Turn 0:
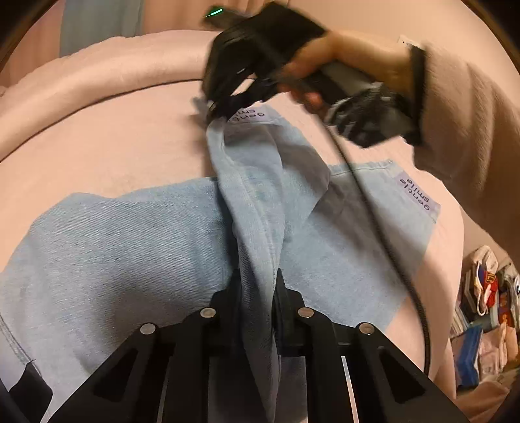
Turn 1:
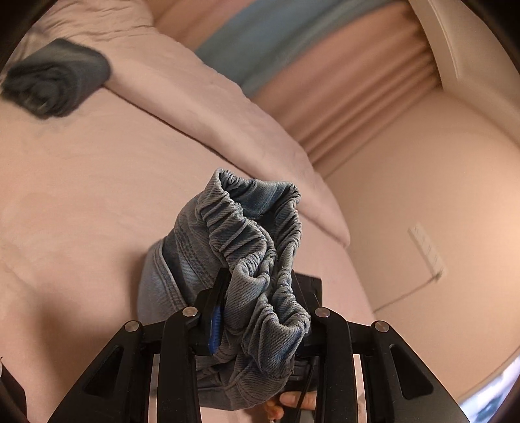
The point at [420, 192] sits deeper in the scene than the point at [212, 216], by 0.854 m.
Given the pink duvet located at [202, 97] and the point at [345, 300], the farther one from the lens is the point at [345, 300].
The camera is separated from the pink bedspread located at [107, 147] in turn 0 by 0.194 m.
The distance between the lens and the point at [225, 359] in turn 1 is 0.087 m.
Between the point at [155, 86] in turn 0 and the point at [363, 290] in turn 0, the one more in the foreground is the point at [363, 290] in turn 0.
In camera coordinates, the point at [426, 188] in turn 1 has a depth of 0.928 m.
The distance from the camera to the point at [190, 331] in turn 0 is 0.063 m.
